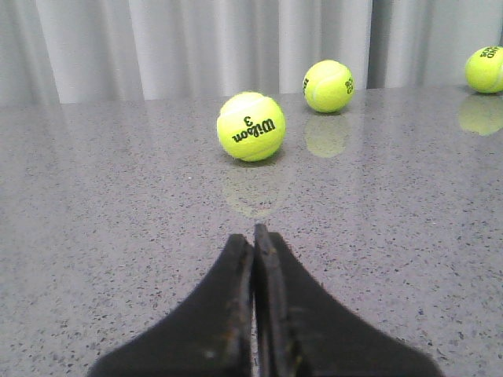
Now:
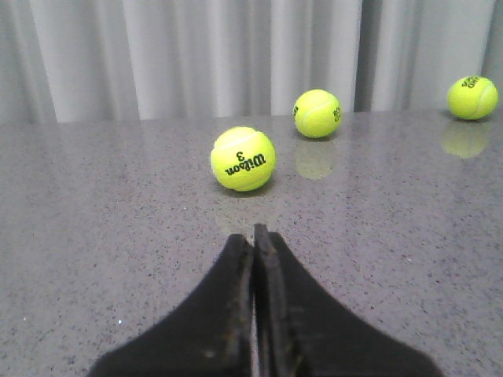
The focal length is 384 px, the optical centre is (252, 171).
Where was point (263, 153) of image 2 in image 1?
[272, 118]
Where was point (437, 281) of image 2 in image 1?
[466, 243]
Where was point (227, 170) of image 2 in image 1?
[234, 137]
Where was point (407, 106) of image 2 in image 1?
[422, 83]
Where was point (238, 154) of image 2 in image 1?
[246, 119]
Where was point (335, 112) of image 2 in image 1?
[347, 83]
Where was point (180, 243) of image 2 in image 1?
[185, 210]
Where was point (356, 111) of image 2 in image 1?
[369, 88]
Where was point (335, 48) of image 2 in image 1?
[346, 21]
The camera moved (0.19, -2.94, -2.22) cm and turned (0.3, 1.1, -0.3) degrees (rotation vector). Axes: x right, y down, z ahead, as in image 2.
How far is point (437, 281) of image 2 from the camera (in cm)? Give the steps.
Same point in image 1: (466, 243)
Lens distortion: small
With the camera's turn undone = (466, 243) rotated by (-0.3, -1.1, 0.3) degrees = (456, 245)
Shift in y = 245 − 281 = -36 px
Pixels from centre = 245 − 171 = 74 px
Depth = (focal length × move down − pixels from centre × move ahead) / shift = (384 × (-2.94) − 74 × (-2.22)) / (-36) = (-1128.96 − (-164.28)) / (-36) = -964.68 / (-36) = 26.8 cm
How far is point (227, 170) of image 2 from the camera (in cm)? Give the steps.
Same point in image 1: (234, 137)
Lens distortion: small
With the camera's turn undone = (234, 137) rotated by (-0.3, -1.1, 0.3) degrees = (227, 139)
Shift in y = 139 − 170 = -31 px
Pixels from centre = 139 − 171 = -32 px
Depth = (focal length × move down − pixels from centre × move ahead) / shift = (384 × (-2.94) − (-32) × (-2.22)) / (-31) = (-1128.96 − 71.04) / (-31) = -1200 / (-31) = 38.7 cm
